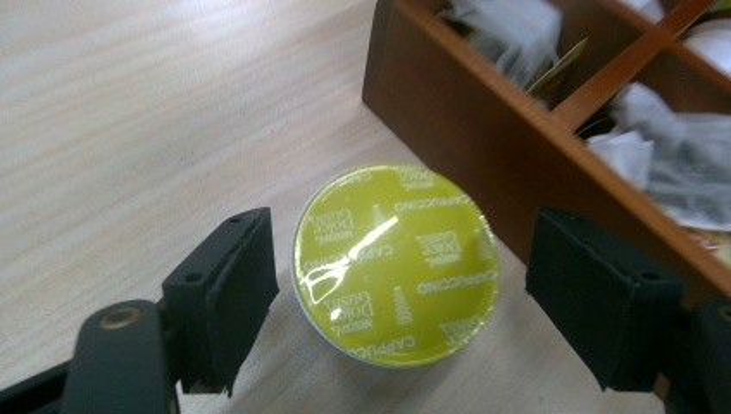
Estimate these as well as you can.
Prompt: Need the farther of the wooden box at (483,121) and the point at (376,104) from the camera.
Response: The point at (376,104)

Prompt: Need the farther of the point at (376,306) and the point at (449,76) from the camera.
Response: The point at (449,76)

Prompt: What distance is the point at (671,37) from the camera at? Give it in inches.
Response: Around 4.8 inches

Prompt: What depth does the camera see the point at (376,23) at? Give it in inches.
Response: Around 4.9 inches

